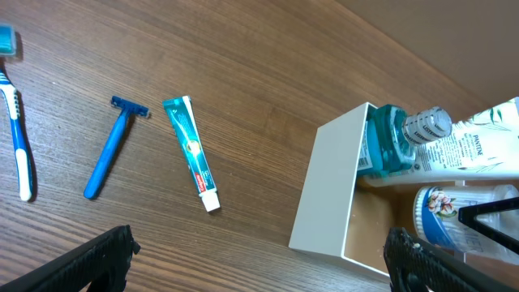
<question>Would you need to subtract from the teal laminate toothpaste tube's x-coordinate to reach the centre's x?</question>
<answer>no</answer>
<question>Which way, right or left, is the correct direction to pan the camera to centre the teal laminate toothpaste tube?</question>
<answer>left</answer>
